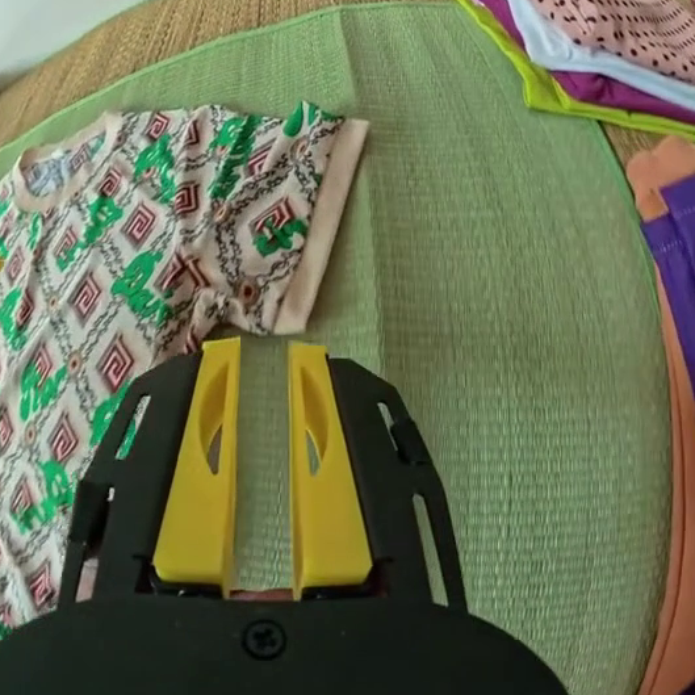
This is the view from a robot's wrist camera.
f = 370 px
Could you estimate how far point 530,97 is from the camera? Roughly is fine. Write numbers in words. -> two hundred eighty-nine millimetres
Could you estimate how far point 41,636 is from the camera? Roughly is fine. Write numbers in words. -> thirty-one millimetres
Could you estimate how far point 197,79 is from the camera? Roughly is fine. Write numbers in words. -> three hundred sixty-nine millimetres
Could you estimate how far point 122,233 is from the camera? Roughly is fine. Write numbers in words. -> three hundred twenty-one millimetres
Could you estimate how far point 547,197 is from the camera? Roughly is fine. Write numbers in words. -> two hundred seventy-five millimetres
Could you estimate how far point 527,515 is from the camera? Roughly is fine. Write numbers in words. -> two hundred twenty-four millimetres
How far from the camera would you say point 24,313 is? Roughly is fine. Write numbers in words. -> three hundred eighteen millimetres
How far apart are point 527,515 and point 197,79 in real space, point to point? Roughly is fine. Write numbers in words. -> five hundred sixty-one millimetres
